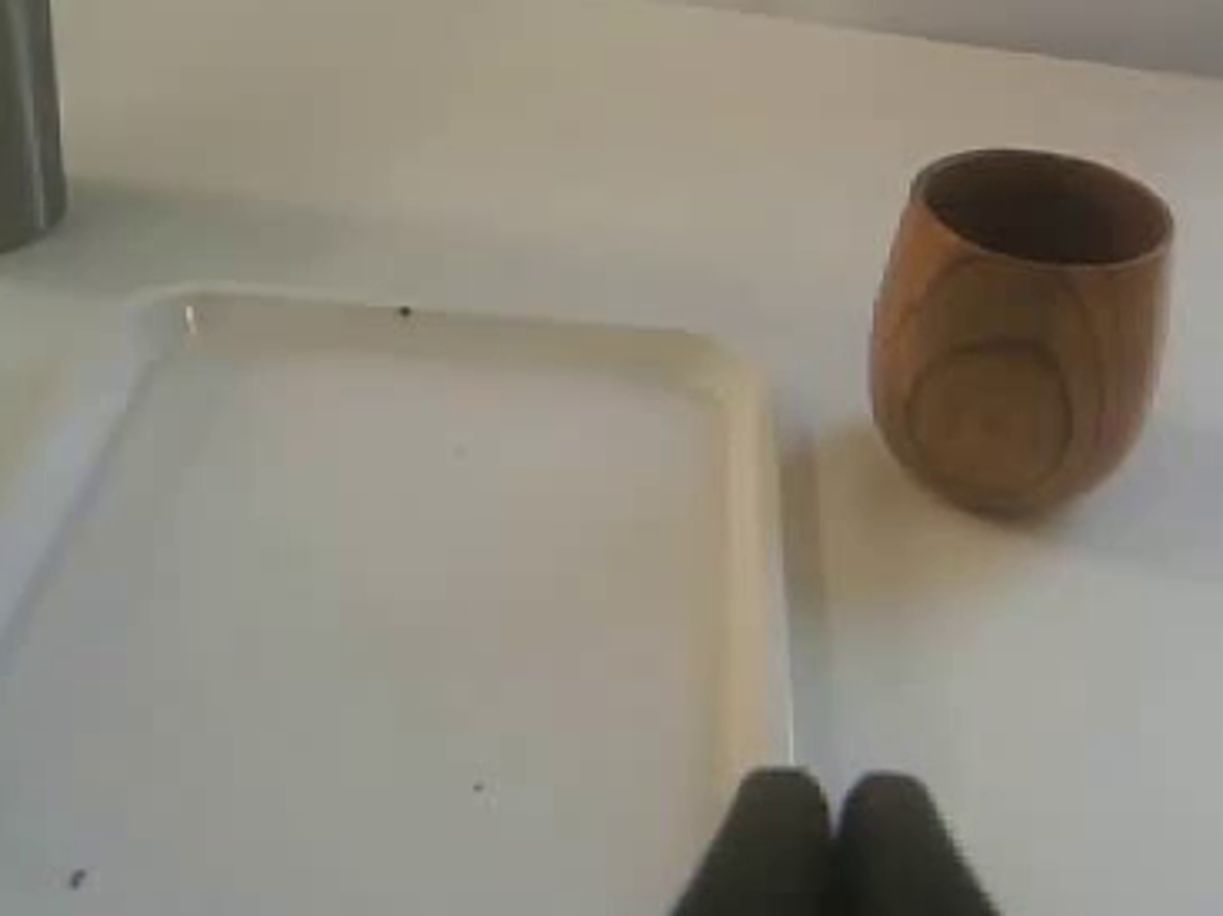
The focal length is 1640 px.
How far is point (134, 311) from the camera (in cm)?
45.3
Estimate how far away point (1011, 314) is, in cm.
39.5
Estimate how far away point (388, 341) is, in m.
0.467
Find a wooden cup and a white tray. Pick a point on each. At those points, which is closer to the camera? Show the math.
Wooden cup: pixel (1024, 298), depth ≈ 39.2 cm
White tray: pixel (334, 697), depth ≈ 35.3 cm
Comparison: 35.3 < 39.2
Answer: white tray
